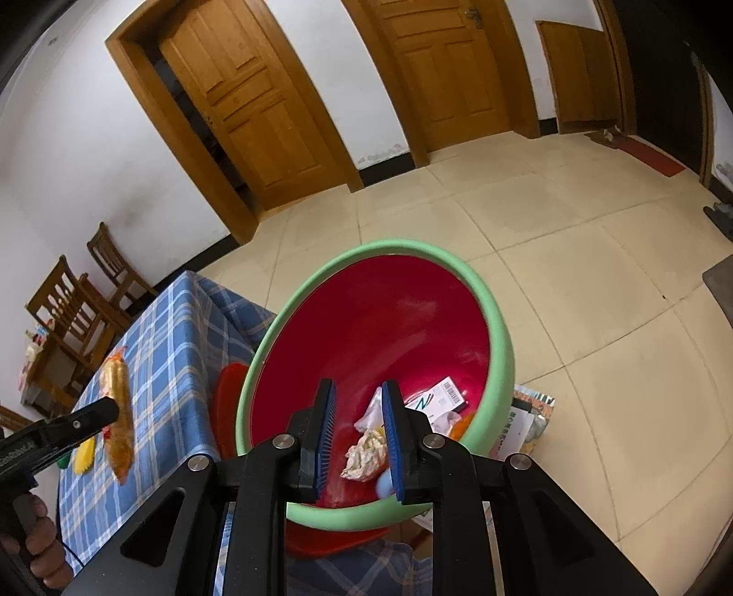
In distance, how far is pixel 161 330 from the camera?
34.3 cm

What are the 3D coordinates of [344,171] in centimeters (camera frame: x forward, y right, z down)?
(160.5, -9.8, -88.2)

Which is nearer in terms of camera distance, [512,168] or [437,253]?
[437,253]

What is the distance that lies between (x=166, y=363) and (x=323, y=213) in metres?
1.54

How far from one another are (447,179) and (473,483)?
1595 millimetres

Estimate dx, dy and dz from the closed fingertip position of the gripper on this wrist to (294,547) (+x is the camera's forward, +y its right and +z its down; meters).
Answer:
(0.041, -0.055, 0.156)

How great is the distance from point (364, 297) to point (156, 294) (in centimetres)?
245.1

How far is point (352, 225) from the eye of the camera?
1417mm

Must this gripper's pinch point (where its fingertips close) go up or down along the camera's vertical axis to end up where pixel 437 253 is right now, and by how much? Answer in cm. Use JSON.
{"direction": "up", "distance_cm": 8.5}

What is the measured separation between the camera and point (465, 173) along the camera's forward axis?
1.36 metres

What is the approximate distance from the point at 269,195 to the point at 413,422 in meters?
2.26

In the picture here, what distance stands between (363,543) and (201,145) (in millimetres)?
2184

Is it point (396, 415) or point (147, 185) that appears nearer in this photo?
point (396, 415)

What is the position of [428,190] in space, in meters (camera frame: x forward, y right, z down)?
(1.368, 0.359, -0.651)

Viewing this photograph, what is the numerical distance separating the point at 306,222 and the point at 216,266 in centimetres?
78.7

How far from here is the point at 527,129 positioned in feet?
4.54

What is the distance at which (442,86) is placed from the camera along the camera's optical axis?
135.3 cm

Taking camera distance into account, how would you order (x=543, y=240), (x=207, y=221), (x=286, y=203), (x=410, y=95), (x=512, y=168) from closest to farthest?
(x=543, y=240) → (x=512, y=168) → (x=410, y=95) → (x=207, y=221) → (x=286, y=203)

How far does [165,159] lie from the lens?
51.94 inches

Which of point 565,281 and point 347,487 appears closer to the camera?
point 347,487

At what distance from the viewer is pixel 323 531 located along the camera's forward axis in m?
0.21

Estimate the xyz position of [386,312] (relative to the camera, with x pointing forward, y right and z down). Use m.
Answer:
(0.326, 0.030, -0.002)

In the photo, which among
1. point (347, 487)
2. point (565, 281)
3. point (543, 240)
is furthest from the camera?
point (543, 240)

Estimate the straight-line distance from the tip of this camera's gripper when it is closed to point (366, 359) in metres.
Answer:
0.25

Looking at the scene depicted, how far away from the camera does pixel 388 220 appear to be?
4.338 ft

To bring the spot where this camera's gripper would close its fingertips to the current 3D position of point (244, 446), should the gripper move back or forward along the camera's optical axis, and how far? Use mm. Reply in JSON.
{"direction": "forward", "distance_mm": 76}

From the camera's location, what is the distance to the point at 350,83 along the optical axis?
1.18 meters
